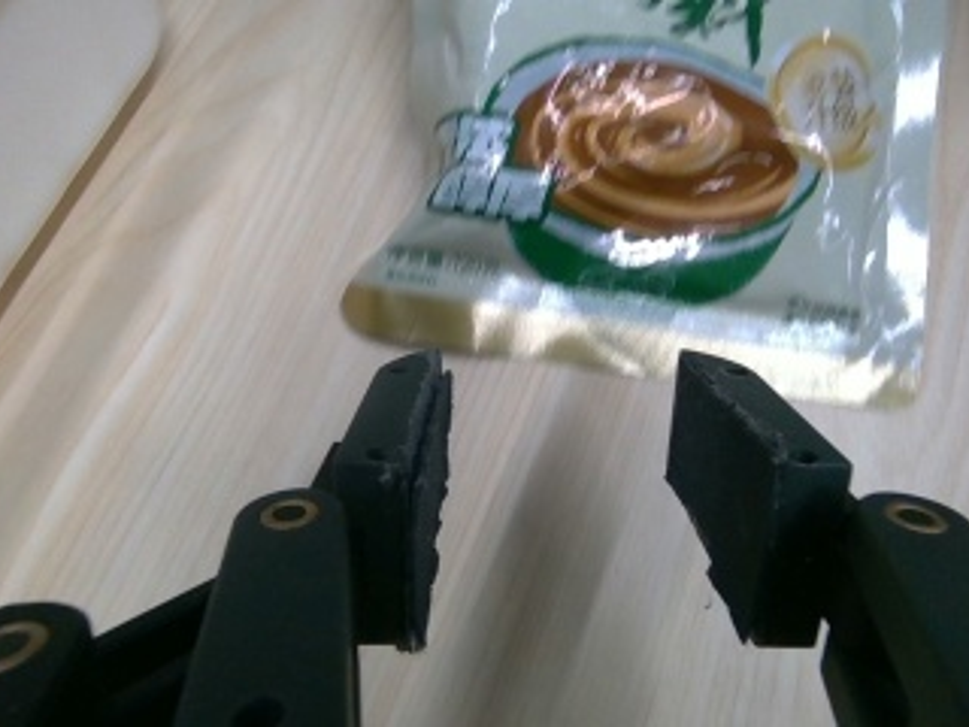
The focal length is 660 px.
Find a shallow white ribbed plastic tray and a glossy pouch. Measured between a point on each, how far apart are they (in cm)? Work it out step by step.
Shallow white ribbed plastic tray: at (1, 80), depth ≈ 12.5 cm
Glossy pouch: at (673, 207), depth ≈ 13.9 cm
Difference in the image plane ≈ 13.4 cm
Depth difference = 13.9 − 12.5 = 1.4 cm
Straight-line distance = √(difference in the image plane² + depth difference²) = √(13.4² + 1.4²) = 13.5 cm
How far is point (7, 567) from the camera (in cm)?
13.0
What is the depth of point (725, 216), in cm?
14.0
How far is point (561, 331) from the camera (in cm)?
14.3
